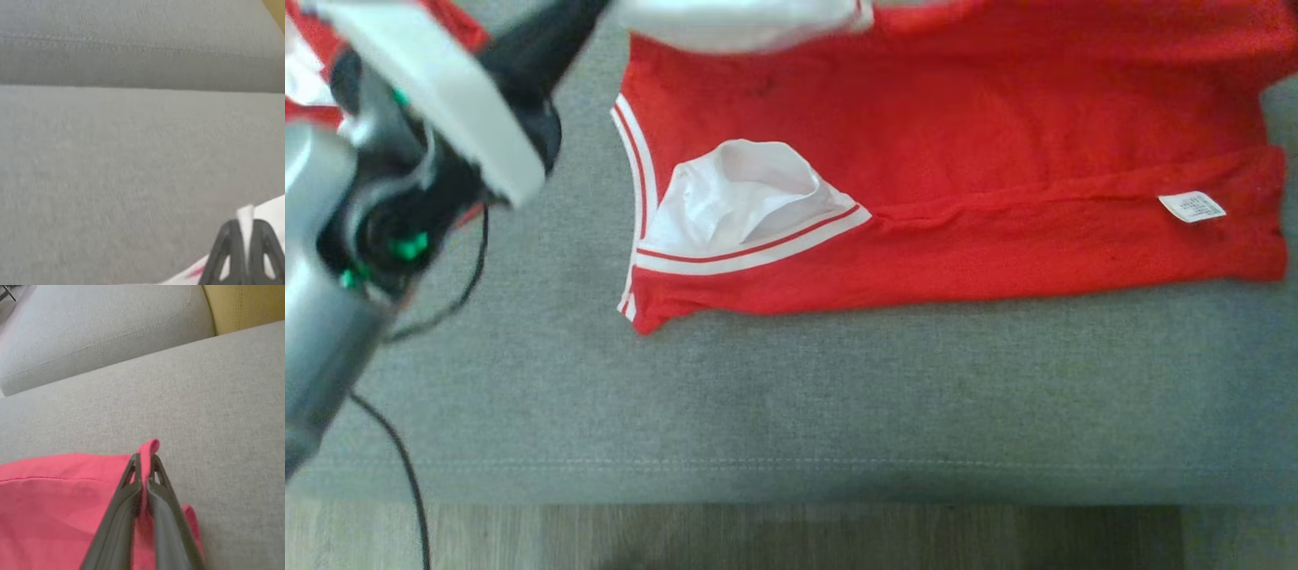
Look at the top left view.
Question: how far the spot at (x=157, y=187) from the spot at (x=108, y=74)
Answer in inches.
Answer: roughly 9.5 inches

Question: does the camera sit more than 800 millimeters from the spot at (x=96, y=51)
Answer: no

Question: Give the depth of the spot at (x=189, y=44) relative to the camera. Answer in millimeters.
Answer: roughly 531 millimeters

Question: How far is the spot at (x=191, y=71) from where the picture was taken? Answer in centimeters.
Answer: roughly 54.0 centimeters

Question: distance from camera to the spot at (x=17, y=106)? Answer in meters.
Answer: roughly 0.332 meters

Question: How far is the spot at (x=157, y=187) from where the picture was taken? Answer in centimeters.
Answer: roughly 29.1 centimeters

